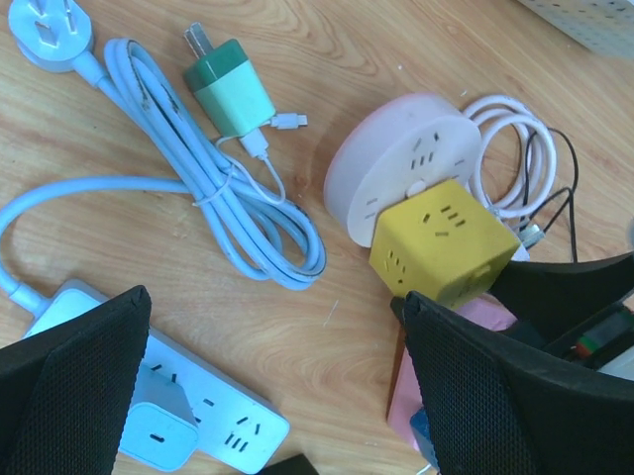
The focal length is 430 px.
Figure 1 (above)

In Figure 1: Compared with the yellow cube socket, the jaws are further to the left in the image.
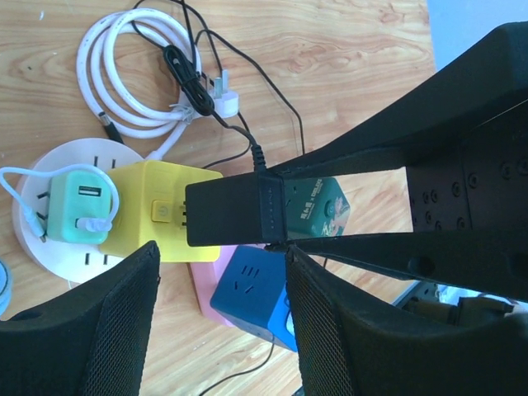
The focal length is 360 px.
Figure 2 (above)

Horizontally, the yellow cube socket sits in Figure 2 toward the left.
